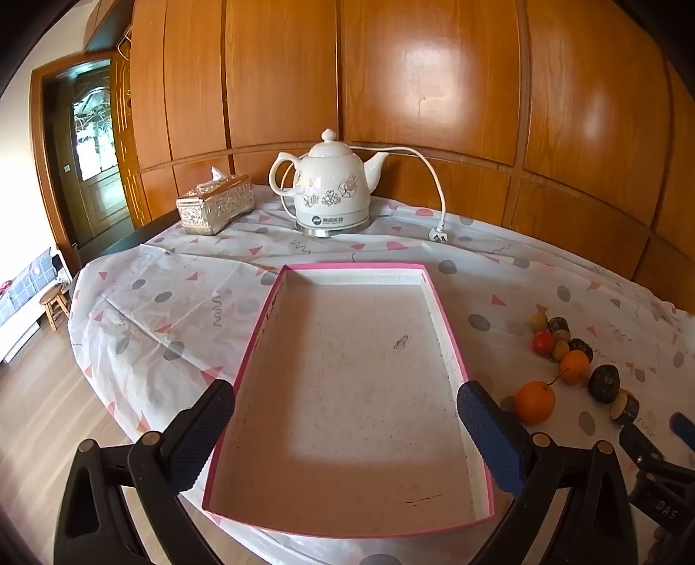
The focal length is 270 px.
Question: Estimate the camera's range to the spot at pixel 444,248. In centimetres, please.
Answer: 39.1 cm

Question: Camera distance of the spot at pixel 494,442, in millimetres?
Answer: 69 mm

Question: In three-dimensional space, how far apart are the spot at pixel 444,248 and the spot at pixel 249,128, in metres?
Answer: 0.604 m

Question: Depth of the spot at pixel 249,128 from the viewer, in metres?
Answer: 0.586 m

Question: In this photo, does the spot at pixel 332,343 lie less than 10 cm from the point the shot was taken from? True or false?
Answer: False

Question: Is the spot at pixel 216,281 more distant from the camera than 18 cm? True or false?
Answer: True

